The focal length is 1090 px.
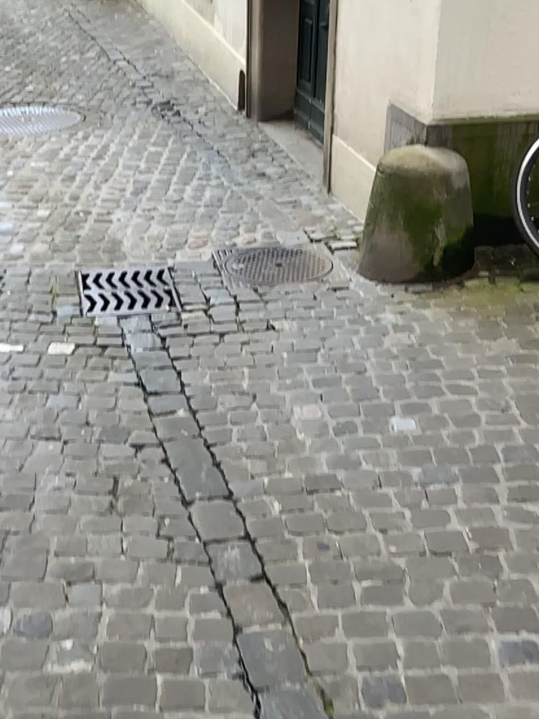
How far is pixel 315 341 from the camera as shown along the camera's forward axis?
384 cm

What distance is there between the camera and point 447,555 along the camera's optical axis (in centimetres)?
262

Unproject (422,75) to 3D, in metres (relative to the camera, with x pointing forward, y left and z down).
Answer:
(4.38, -0.62, -1.15)

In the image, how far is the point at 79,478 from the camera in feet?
9.72

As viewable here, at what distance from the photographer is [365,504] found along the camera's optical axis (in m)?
2.85

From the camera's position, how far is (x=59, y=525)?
2743 mm

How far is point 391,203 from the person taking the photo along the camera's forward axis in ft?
14.1

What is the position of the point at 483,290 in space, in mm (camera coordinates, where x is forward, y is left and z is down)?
(4208, -821, -267)

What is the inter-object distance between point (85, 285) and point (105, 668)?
2.35 metres

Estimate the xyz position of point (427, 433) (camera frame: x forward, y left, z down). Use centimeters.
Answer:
(318, -46, 21)

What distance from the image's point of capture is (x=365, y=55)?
4.87m

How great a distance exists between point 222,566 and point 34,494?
0.59 metres

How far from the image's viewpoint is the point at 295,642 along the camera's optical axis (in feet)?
7.73

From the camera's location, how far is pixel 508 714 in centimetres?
213
